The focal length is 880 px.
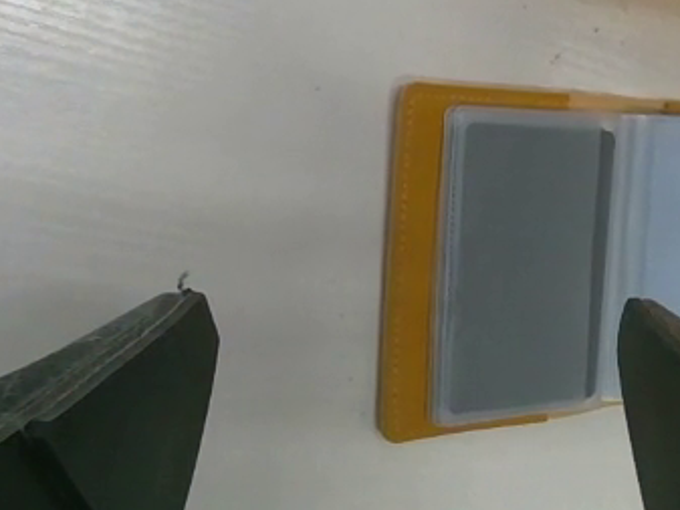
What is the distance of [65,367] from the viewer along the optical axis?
112 mm

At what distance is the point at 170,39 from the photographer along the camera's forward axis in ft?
0.711

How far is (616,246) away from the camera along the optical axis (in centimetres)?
27.8

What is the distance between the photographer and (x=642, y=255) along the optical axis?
28.2 cm

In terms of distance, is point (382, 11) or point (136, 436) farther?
point (382, 11)

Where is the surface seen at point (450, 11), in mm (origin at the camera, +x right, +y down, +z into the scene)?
(32, -70, 245)

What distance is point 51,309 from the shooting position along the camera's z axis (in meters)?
0.217

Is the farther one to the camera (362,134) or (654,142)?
(654,142)

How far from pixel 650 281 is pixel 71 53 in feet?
0.627

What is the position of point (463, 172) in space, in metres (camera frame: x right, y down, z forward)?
(0.037, -0.024, 0.253)

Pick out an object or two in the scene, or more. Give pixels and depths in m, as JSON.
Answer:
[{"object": "card holder", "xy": [584, 255], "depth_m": 0.274}, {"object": "grey credit card", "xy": [523, 263], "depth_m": 0.266}]

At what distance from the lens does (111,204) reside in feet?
0.715

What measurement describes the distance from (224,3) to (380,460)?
135 mm

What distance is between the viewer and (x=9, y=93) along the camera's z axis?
0.205 meters

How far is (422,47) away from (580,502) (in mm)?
162

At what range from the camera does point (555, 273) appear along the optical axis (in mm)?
271

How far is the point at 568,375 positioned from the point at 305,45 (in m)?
0.133

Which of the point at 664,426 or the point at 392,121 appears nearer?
the point at 664,426
